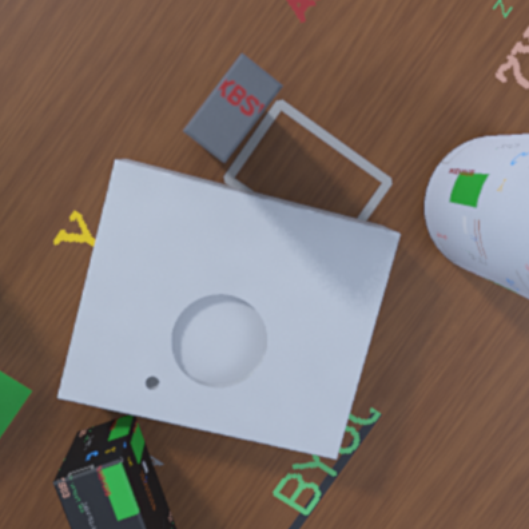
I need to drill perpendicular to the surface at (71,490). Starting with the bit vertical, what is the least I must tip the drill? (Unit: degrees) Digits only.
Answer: 0
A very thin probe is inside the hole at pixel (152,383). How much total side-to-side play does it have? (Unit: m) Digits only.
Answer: 0.005
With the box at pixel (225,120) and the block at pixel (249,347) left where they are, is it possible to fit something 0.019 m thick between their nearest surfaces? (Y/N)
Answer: N
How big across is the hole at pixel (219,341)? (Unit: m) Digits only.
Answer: 0.034
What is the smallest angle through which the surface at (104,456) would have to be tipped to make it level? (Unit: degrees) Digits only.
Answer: 90
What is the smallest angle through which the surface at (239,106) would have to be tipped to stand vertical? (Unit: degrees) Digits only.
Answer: 90
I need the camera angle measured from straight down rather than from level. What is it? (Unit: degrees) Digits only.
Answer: 11
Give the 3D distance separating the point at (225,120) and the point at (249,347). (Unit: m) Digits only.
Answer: 0.095
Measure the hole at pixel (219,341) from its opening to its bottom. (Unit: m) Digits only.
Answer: 0.004
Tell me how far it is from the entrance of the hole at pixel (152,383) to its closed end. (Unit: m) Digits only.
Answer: 0.004
